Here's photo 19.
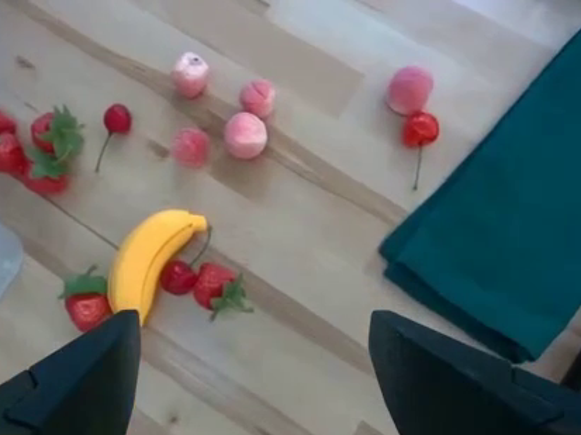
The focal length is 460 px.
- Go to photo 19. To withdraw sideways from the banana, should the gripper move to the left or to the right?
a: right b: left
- a
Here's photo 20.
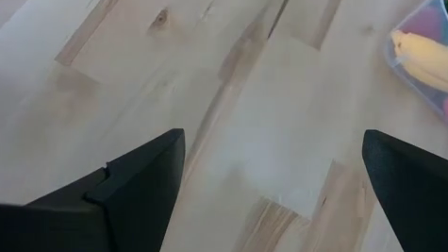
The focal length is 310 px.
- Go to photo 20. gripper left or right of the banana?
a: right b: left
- b
